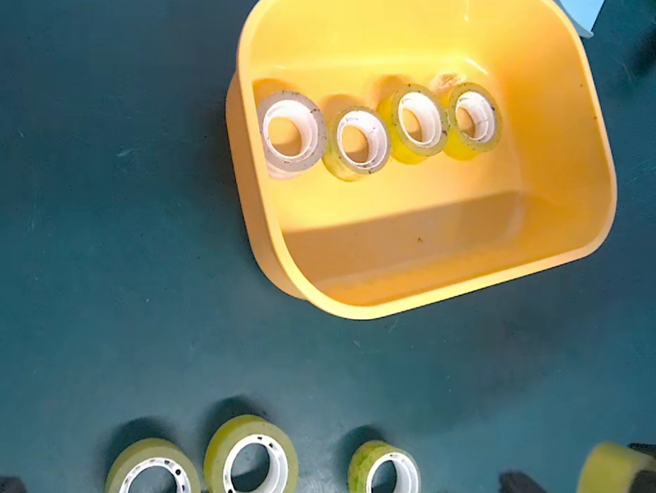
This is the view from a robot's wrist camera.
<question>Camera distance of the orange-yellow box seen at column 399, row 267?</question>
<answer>32.0 cm</answer>
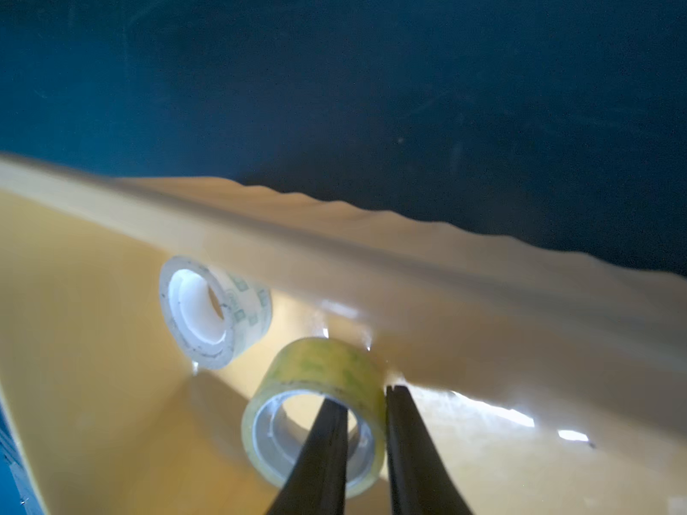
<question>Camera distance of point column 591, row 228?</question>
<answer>6.8 cm</answer>
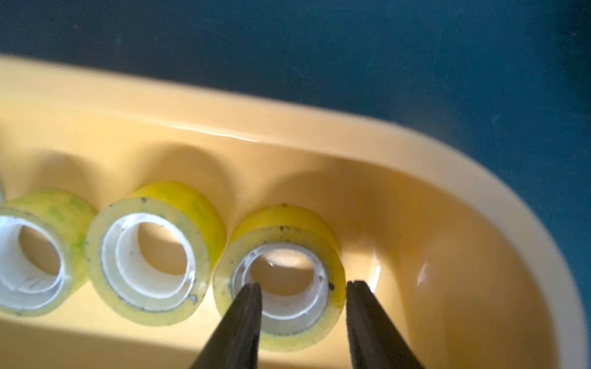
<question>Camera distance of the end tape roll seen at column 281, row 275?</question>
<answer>11.1 cm</answer>
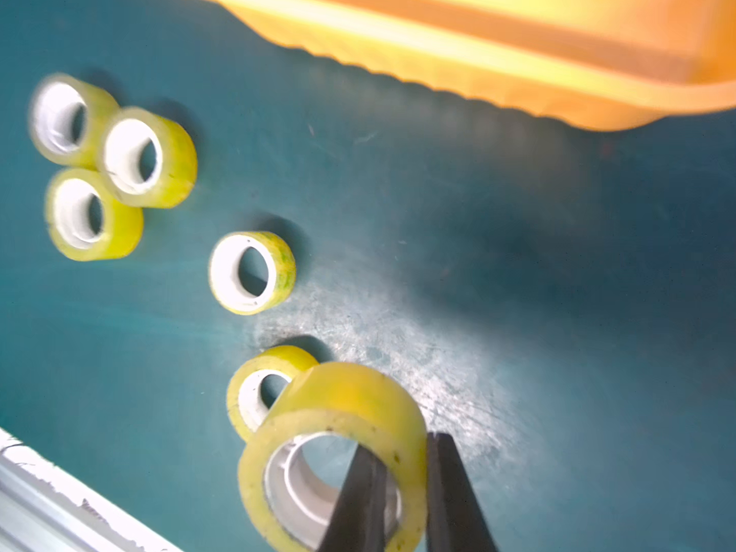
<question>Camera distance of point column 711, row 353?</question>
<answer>14.2 cm</answer>
